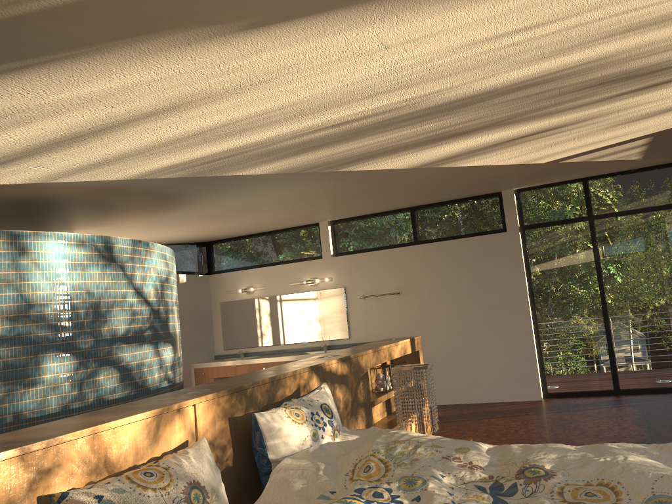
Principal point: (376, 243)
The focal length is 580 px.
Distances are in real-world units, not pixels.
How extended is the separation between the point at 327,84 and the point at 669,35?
1.65 m

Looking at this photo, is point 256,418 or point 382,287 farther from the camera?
point 382,287

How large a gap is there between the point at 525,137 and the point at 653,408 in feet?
11.1

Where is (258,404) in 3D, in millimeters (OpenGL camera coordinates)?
(-509, -692, -2489)

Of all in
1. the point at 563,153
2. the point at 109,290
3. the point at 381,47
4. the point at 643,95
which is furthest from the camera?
the point at 563,153

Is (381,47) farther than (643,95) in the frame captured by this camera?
No

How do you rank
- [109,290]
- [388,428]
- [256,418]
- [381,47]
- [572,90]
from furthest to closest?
1. [388,428]
2. [572,90]
3. [109,290]
4. [256,418]
5. [381,47]

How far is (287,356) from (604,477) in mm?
5661

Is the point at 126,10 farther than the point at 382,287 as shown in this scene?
No

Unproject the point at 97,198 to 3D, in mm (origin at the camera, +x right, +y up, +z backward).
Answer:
(-1517, 244, -3153)

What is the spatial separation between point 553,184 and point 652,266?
4.65 ft

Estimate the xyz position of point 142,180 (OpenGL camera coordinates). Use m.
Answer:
(-1.13, 0.30, -2.80)

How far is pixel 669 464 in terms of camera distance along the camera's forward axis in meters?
2.05

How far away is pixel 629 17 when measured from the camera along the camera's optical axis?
2406 mm

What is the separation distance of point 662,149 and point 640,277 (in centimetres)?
174

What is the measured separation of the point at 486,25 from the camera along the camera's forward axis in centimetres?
217

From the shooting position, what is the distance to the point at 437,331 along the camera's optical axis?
7133 mm

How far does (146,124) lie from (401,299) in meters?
5.36

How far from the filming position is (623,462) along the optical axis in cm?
199

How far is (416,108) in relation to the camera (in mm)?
2788

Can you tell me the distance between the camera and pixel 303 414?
96.3 inches

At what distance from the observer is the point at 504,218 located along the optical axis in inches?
276

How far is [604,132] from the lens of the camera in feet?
13.7
